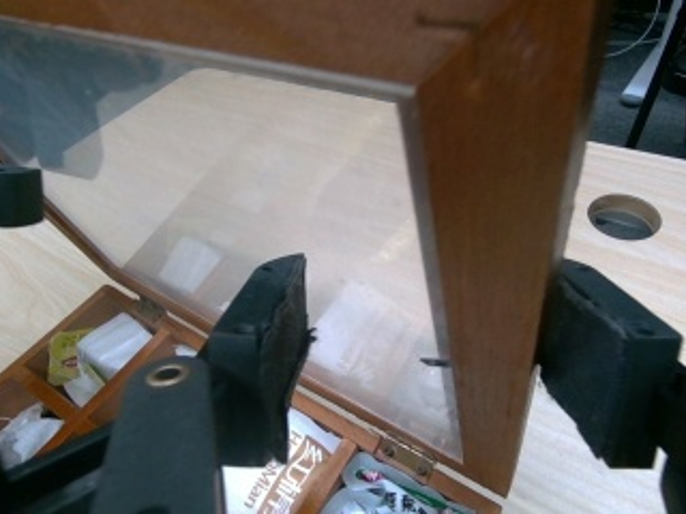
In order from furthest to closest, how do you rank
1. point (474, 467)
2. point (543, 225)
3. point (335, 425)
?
point (335, 425)
point (474, 467)
point (543, 225)

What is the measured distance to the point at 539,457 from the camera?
0.763 ft

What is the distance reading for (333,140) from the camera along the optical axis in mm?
64

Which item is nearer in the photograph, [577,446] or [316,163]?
[316,163]

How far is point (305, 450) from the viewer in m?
0.219

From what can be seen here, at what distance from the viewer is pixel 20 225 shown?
0.628 ft

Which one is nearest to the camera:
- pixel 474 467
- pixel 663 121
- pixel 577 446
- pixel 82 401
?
pixel 474 467

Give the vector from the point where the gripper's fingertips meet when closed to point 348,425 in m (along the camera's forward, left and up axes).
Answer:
(0.098, 0.015, -0.069)

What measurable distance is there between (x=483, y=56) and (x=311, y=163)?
0.035 m

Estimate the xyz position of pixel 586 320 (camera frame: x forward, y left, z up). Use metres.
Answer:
(0.073, -0.040, -0.010)

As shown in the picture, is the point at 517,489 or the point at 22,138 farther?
the point at 517,489

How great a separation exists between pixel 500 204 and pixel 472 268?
15mm

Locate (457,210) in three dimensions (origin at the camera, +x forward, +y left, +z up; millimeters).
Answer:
(60, -15, 6)

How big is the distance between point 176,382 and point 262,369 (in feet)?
0.040

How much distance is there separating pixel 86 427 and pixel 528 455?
0.725 feet

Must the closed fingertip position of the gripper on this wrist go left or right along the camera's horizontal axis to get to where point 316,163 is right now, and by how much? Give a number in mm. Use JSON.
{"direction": "left", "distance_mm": 22}

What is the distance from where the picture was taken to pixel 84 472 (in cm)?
6.4

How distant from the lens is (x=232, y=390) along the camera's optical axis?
71mm

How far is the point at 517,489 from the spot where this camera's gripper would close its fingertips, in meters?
0.172

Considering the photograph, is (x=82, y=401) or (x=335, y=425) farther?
(x=82, y=401)

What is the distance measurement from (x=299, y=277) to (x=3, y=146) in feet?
0.580

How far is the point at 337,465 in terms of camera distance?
198 millimetres

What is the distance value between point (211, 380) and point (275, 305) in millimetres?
16

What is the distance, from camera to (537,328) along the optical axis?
0.074 meters

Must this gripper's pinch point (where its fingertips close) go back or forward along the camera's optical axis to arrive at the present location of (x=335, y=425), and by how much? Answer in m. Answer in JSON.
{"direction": "forward", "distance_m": 0.099}

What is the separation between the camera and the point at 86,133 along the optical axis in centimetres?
13.3

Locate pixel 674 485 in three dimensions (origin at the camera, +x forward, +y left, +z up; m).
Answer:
(0.062, -0.047, -0.033)
